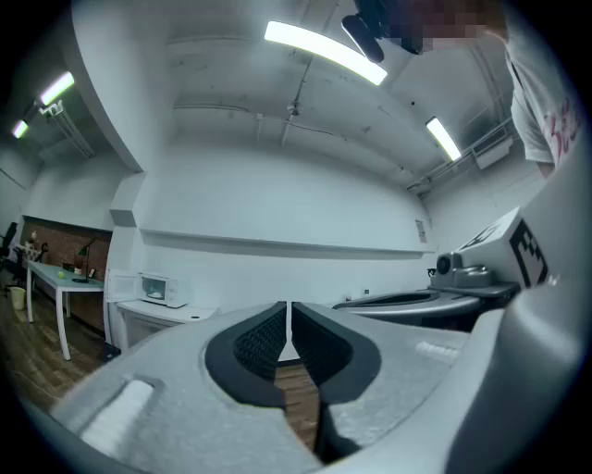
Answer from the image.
depth of the white table at (180, 313)
Use a full sentence.
Answer:
Measured from the camera, the white table at (180, 313) is 0.82m away.
between pixel (178, 309) and pixel (216, 228) which is further from camera
Use a full sentence.
Answer:
In this photo, of pixel (178, 309) and pixel (216, 228), the more distant one is pixel (216, 228).
What is the direct line distance between pixel (240, 134) and the white table at (180, 313)? Use a full sentence.
Answer:
Measured point to point, pixel (240, 134) and the white table at (180, 313) are 2.39m apart.
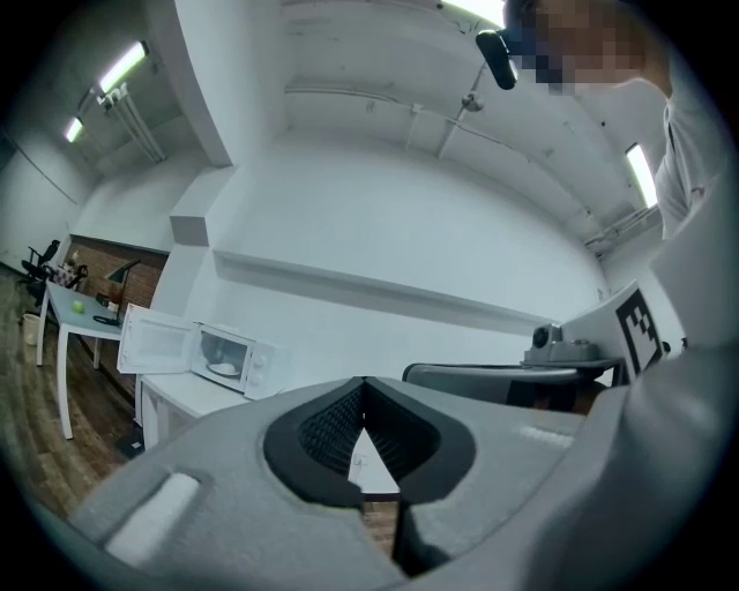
depth of pixel (226, 261)
Use a full sentence.
Answer:
Measured from the camera, pixel (226, 261) is 1.08m away.
between pixel (306, 199) and the microwave at (229, 352) which is further from camera
Use a full sentence.
Answer:
In this photo, of pixel (306, 199) and the microwave at (229, 352), the more distant one is pixel (306, 199).
What is the direct line distance between pixel (352, 264) and the microwave at (229, 352)? Use a full sentence.
Answer:
Measured point to point, pixel (352, 264) and the microwave at (229, 352) are 0.92m apart.
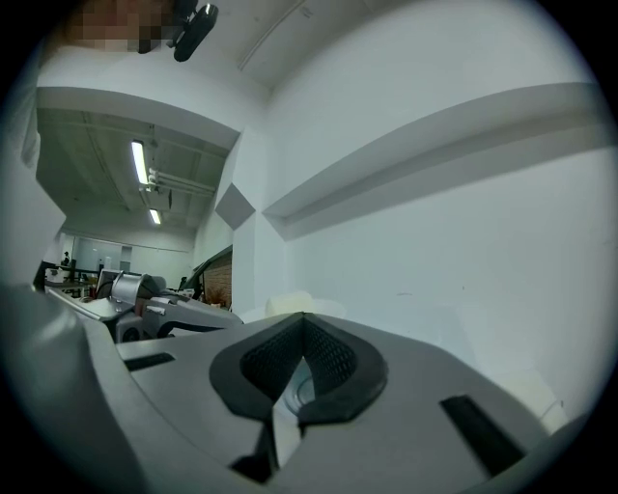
depth of pixel (337, 293)
Use a full sentence.
Answer:
Measured from the camera, pixel (337, 293) is 0.56m away.
between pixel (395, 326) and pixel (377, 195) which is further from camera
Use a full sentence.
Answer:
In this photo, of pixel (395, 326) and pixel (377, 195), the more distant one is pixel (377, 195).
What is the direct line distance between pixel (243, 138) and pixel (395, 326)? Use a full sentence.
Answer:
Measured point to point, pixel (243, 138) and pixel (395, 326) are 1.25m apart.
